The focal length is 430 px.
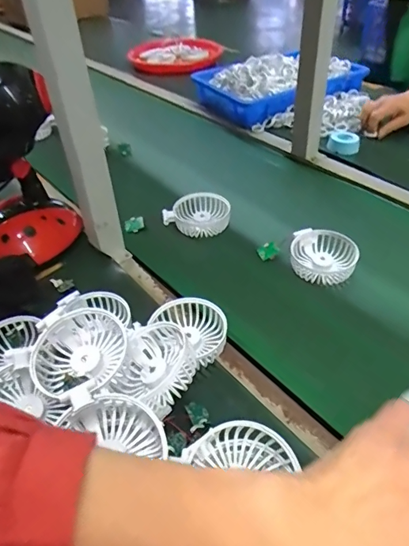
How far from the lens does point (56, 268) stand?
62.1cm

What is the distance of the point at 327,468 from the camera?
222mm

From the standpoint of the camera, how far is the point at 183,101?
3.173 feet

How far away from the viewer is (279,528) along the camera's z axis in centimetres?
19.6

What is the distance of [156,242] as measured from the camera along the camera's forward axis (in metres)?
0.70

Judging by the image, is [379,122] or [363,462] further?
[379,122]

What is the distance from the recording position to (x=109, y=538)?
0.648 ft

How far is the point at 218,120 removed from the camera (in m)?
0.94

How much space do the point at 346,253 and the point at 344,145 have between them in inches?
12.36

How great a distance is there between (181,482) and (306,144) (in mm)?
707

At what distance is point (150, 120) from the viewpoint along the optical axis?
2.861 ft

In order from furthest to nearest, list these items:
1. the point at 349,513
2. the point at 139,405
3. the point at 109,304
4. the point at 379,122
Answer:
the point at 379,122
the point at 109,304
the point at 139,405
the point at 349,513

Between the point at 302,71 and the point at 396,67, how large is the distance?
1.43 m

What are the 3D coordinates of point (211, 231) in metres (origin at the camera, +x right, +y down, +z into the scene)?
(0.010, -0.064, 0.658)

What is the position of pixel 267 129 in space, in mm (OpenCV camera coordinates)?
(135, -307, 923)

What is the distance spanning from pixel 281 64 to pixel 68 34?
70.1 cm

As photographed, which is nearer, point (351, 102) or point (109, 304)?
point (109, 304)

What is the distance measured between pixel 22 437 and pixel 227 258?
574 mm

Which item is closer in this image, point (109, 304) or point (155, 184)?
point (109, 304)

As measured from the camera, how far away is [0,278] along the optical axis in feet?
1.72

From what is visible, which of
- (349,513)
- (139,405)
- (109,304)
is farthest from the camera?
(109,304)

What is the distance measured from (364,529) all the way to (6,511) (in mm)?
164

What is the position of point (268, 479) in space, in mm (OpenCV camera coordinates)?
(32, 102, 213)
